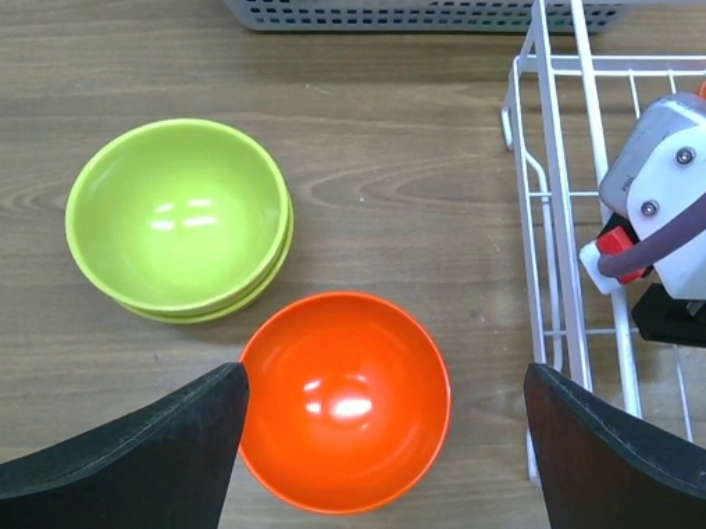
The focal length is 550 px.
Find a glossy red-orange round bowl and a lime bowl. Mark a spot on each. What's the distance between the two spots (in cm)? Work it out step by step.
Glossy red-orange round bowl: at (350, 386), depth ≈ 30.9 cm
Lime bowl: at (177, 213), depth ≈ 31.3 cm
Difference across the image ≈ 14.2 cm
Depth difference = 31.3 − 30.9 = 0.4 cm
Total distance = √(difference across the image² + depth difference²) = √(14.2² + 0.4²) = 14.2 cm
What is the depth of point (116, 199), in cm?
29.5
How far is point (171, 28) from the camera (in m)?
0.38
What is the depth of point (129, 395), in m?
0.32
